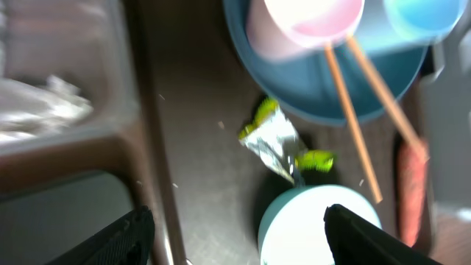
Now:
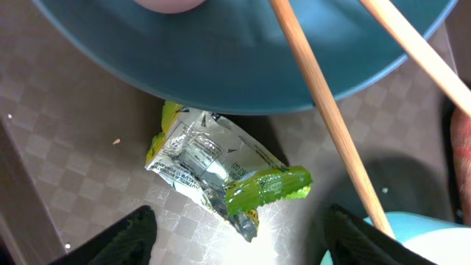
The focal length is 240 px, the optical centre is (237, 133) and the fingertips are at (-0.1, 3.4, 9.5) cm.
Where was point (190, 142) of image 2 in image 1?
[269, 130]
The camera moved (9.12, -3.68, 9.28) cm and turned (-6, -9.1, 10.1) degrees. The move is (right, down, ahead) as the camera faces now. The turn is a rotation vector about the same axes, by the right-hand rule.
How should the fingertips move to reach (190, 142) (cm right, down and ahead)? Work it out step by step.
Same point in image 1: (269, 130)
Lens distortion: small
With the camera's turn undone = (269, 130) rotated by (6, 9.1, -10.1) degrees = (306, 95)
Parallax in x = 306 - 190 = 116 px
Pixels from centre = 306 - 237 = 69 px
Depth = (focal length * move right - pixels from centre * move ahead) / parallax = (240 * 9.12 - 69 * 9.28) / 116 = (2188.8 - 640.32) / 116 = 1548.48 / 116 = 13.3 cm
Right of the camera = (x - centre x) * depth / focal length = (190 - 237) * 13.3 / 240 = -2.6 cm
Down from the camera = (y - centre y) * depth / focal length = (142 - 133) * 13.3 / 240 = 0.5 cm
From the fingertips = (right, down, depth) - fingertips = (-2.6, 0.5, 13.3) - (-0.1, 3.4, 9.5) = (-2.5, -2.9, 3.8) cm
Between the fingers? no
